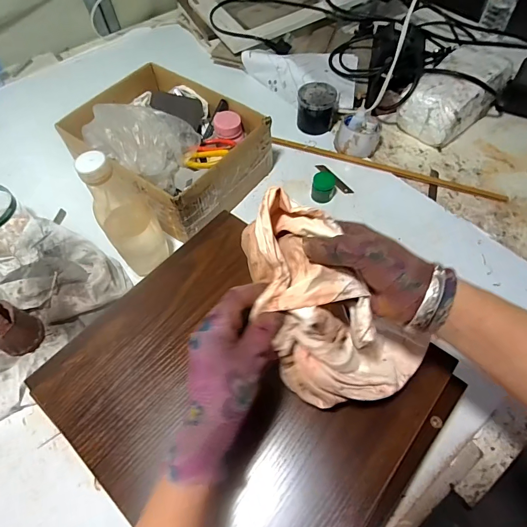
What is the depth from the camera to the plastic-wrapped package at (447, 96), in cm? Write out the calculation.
Edge pixels: (487, 51), (420, 141)
Physical span across the view: about 24.4 cm
Span in pixels = sqrt((487 - 420)^2 + (141 - 51)^2) = 112 px
Focal length: about 360 px
Distance = focal length * physical span / span in pixels = 360 * 24.4 / 112 = 78.4 cm
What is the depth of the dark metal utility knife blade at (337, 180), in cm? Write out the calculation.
Edge pixels: (317, 164), (350, 193)
Physical span across the view: about 8.9 cm
Span in pixels = sqrt((350 - 317)^2 + (193 - 164)^2) = 44 px
Distance = focal length * physical span / span in pixels = 360 * 8.9 / 44 = 72.8 cm
